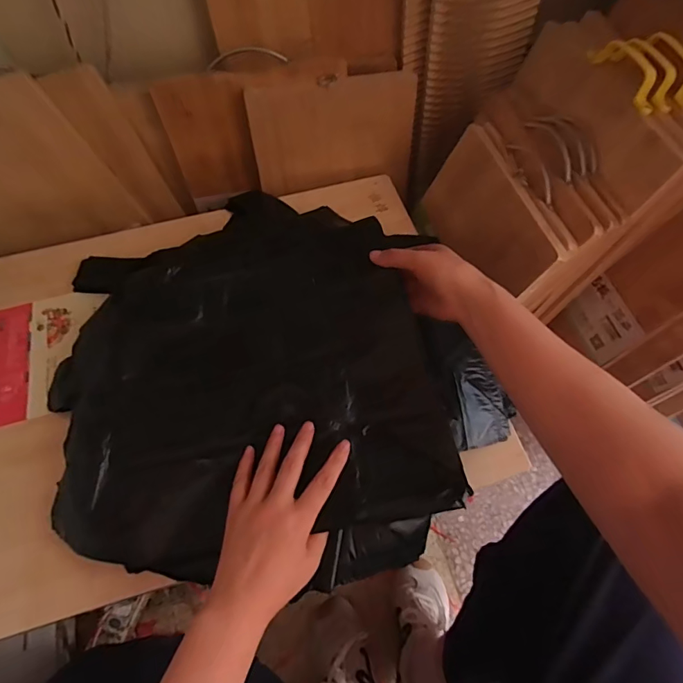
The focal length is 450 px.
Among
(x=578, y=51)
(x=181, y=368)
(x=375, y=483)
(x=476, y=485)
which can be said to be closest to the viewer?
(x=375, y=483)

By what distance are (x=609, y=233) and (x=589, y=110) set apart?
0.163 metres

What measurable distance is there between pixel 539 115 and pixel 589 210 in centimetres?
17.2

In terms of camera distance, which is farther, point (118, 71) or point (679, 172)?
point (118, 71)

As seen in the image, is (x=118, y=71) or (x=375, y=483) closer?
(x=375, y=483)

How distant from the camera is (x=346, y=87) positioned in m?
0.624

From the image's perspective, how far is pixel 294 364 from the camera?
0.496m

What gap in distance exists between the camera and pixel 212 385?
491mm

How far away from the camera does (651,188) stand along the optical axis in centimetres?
49.1

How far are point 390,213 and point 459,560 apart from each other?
0.620 metres

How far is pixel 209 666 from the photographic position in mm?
323

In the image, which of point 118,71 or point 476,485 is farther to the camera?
point 476,485

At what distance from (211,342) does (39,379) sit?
0.247m

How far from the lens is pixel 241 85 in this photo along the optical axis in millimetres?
621

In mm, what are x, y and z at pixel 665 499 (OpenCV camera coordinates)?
(206, 101, 283)

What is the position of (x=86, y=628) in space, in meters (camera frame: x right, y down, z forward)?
(-0.433, 0.489, 0.774)

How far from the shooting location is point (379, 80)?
0.620 m

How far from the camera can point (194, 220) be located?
701 mm

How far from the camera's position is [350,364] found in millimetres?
492

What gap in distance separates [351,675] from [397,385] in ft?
1.543

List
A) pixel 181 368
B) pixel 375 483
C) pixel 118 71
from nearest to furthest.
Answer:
pixel 375 483, pixel 181 368, pixel 118 71

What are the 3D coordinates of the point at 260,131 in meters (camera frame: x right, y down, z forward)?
(-0.119, -0.310, 0.664)

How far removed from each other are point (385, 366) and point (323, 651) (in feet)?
1.819
